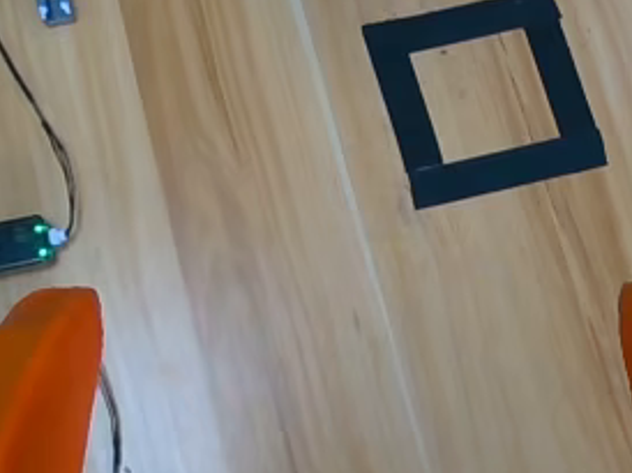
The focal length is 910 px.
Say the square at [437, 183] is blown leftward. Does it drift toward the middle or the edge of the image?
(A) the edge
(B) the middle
B
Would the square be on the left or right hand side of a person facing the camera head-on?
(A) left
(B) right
A
